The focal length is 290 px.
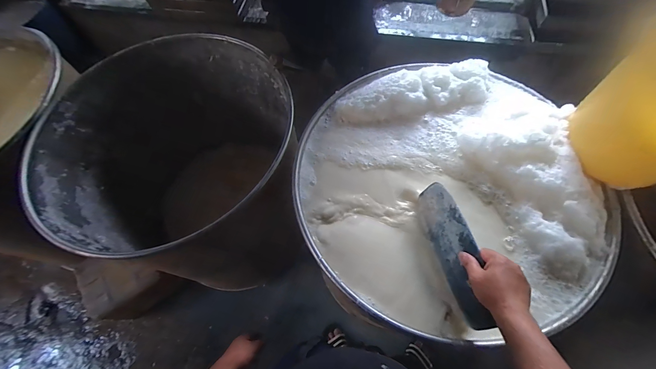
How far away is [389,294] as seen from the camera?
2.188ft

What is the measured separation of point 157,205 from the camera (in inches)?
53.08

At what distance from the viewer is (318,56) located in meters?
1.231

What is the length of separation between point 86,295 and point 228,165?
0.849 meters

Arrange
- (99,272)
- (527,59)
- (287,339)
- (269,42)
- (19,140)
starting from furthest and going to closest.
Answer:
(269,42)
(527,59)
(287,339)
(99,272)
(19,140)

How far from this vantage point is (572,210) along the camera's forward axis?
2.194 ft

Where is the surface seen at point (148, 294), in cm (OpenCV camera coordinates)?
(-72.5, 44.3, 115.7)

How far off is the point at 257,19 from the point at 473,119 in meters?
1.522

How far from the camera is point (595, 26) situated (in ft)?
4.165

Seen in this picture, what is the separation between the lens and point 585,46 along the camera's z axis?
4.405 feet

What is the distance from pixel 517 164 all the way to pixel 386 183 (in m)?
0.331

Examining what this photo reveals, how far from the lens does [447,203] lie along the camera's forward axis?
0.631 meters

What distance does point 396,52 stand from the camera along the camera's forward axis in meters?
1.542

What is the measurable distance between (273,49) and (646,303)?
1860mm

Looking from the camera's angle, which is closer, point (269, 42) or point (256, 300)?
point (256, 300)

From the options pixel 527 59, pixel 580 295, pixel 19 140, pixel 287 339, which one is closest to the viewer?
pixel 580 295

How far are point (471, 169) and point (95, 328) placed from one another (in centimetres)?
156.9

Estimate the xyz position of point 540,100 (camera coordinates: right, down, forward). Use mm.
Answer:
(621, -244, 833)

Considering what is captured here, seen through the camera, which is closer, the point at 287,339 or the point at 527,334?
the point at 527,334

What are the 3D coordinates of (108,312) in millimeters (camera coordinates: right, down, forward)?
(-828, 483, 1075)

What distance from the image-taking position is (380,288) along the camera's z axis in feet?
2.204

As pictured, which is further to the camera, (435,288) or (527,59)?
(527,59)

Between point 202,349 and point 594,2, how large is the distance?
224.1cm
